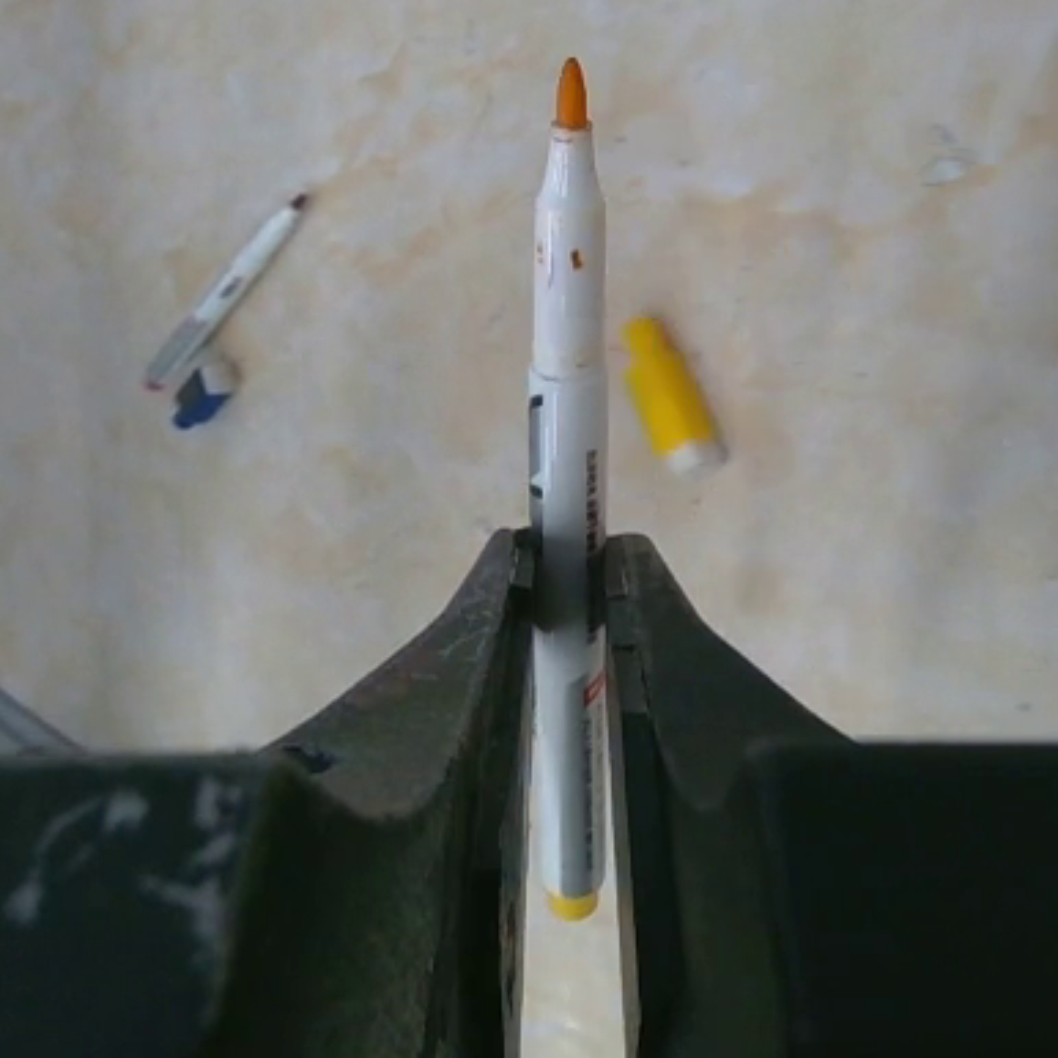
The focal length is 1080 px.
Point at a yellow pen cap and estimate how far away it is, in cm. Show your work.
Pixel: (667, 393)
Opposite edges: (633, 322), (700, 472)
Span in the image = sqrt((700 - 633)**2 + (472 - 322)**2) = 164 px
Physical span ~ 4.2 cm
Distance = focal length * physical span / span in the image = 1080 * 4.2 / 164 = 27.7 cm
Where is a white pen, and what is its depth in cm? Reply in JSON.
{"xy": [568, 385], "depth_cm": 12.9}
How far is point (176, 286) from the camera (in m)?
0.445
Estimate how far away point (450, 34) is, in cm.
32.0
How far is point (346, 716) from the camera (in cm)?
8.7
